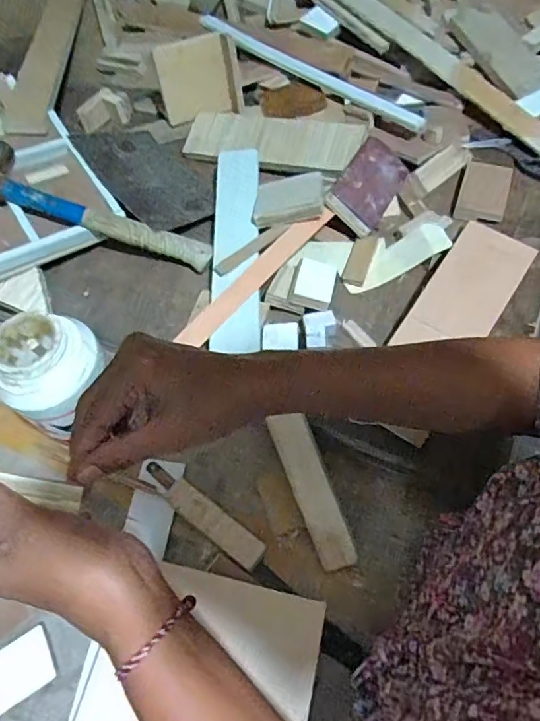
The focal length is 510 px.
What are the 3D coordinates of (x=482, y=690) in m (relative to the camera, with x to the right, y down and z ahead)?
(0.104, 0.162, 0.254)

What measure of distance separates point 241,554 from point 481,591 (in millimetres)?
236

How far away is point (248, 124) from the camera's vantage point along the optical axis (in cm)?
68.3

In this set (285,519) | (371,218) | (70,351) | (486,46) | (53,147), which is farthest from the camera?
(486,46)

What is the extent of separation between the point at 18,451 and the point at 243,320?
292 millimetres

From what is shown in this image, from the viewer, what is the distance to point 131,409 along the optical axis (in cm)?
27.1

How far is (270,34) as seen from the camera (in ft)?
2.769

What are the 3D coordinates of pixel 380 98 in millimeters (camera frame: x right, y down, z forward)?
(144, -340, 663)

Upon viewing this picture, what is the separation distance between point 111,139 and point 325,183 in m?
0.300

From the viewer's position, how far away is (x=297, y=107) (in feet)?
2.329

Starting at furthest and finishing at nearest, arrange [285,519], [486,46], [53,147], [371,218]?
[486,46] → [53,147] → [371,218] → [285,519]

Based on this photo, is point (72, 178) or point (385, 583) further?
point (72, 178)

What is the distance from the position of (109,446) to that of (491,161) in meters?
0.590

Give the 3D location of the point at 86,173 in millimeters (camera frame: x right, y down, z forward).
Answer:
(-228, -233, 635)

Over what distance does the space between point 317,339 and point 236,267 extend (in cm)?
12.7

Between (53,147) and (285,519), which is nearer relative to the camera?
(285,519)

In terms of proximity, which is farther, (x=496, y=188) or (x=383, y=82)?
(x=383, y=82)

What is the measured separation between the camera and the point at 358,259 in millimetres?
576

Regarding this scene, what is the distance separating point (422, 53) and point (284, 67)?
20.0 centimetres

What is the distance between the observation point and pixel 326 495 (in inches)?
18.52

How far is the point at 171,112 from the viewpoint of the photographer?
733mm

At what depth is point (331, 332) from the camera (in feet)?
1.715

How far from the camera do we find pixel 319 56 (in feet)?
2.609
